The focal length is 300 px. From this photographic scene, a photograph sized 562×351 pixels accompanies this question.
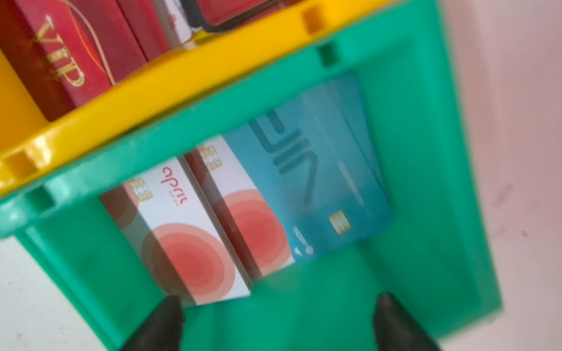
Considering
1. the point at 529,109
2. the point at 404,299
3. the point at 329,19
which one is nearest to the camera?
the point at 329,19

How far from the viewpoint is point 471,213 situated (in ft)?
0.347

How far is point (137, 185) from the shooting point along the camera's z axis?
5.90 inches

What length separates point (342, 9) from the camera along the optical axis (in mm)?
77

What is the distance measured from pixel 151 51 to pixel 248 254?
0.113 m

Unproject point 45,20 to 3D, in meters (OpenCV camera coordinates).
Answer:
(-0.102, -0.064, 0.122)

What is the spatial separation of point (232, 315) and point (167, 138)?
0.120 m

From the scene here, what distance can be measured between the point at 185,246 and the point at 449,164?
0.433 feet

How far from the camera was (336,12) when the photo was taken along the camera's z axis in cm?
7.7

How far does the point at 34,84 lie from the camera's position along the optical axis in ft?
0.430

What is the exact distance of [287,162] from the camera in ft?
0.482

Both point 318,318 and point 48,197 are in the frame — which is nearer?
point 48,197

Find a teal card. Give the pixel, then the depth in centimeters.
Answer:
(312, 176), 15.1 centimeters

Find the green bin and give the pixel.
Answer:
(421, 199)

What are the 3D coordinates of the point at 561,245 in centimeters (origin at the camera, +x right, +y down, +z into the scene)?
(20.9, 4.7, 22.6)

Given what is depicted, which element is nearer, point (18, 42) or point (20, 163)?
point (20, 163)

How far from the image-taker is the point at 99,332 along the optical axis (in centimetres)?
14.4

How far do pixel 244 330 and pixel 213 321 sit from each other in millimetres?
23

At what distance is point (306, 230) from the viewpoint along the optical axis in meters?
0.163
